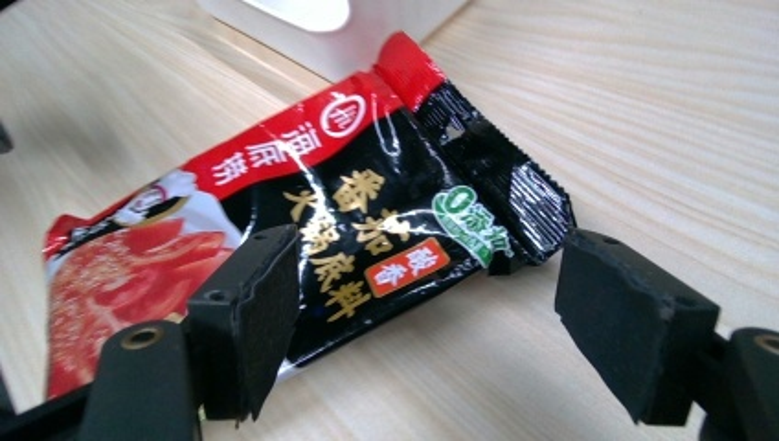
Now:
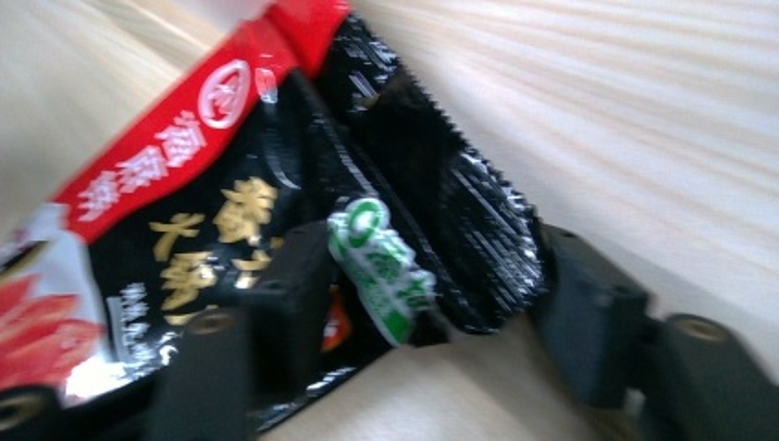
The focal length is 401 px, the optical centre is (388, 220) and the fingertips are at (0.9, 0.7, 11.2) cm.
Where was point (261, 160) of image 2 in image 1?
[373, 160]
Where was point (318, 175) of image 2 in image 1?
[421, 172]
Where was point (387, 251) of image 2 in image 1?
[479, 214]
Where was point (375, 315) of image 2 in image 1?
[470, 249]
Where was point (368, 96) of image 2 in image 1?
[458, 130]
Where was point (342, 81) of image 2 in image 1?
[438, 118]
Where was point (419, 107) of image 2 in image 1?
[497, 140]
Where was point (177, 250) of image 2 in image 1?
[307, 216]
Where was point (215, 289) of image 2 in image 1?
[341, 242]
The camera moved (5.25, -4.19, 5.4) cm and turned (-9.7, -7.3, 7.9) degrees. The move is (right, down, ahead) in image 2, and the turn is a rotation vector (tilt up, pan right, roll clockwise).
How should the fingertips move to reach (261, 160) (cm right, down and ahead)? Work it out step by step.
Match in image 1: (373, 160)
Lens distortion: small
With the camera's turn undone = (373, 160) rotated by (9.7, 7.3, -7.9) degrees = (411, 87)
Parallax in x = 411 - 261 = 150 px
Pixels from centre = 411 - 388 = 23 px
Depth = (focal length · move right - pixels from centre · move ahead) / parallax = (401 · 5.25 - 23 · 5.4) / 150 = (2105.25 - 124.2) / 150 = 1981.05 / 150 = 13.2 cm
Right of the camera = (x - centre x) · depth / focal length = (261 - 388) · 13.2 / 401 = -4.2 cm
Down from the camera = (y - centre y) · depth / focal length = (160 - 220) · 13.2 / 401 = -2.0 cm
From the fingertips = (right, down, depth) - fingertips = (-4.2, -2.0, 13.2) - (0.9, 0.7, 11.2) = (-5.1, -2.7, 2.0) cm
Between the fingers? no
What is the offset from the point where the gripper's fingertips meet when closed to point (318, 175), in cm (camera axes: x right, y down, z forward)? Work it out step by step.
Match in image 1: (421, 172)
Lens distortion: small
With the camera's turn undone = (421, 172) rotated by (9.7, 7.3, -7.9) degrees = (463, 92)
Parallax in x = 463 - 318 = 145 px
Pixels from centre = 463 - 388 = 75 px
Depth = (focal length · move right - pixels from centre · move ahead) / parallax = (401 · 5.25 - 75 · 5.4) / 145 = (2105.25 - 405) / 145 = 1700.25 / 145 = 11.7 cm
Right of the camera = (x - centre x) · depth / focal length = (318 - 388) · 11.7 / 401 = -2.0 cm
Down from the camera = (y - centre y) · depth / focal length = (175 - 220) · 11.7 / 401 = -1.3 cm
From the fingertips = (right, down, depth) - fingertips = (-2.0, -1.3, 11.7) - (0.9, 0.7, 11.2) = (-2.9, -2.0, 0.5) cm
Between the fingers? maybe
